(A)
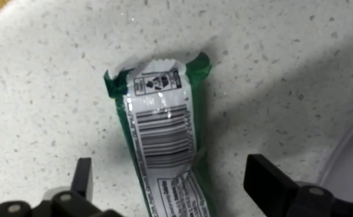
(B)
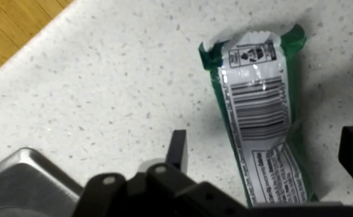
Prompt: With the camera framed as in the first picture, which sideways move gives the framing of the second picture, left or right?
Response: left

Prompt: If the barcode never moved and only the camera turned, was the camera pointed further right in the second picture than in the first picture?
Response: no

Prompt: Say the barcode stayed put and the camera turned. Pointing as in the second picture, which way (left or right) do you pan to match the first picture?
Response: right

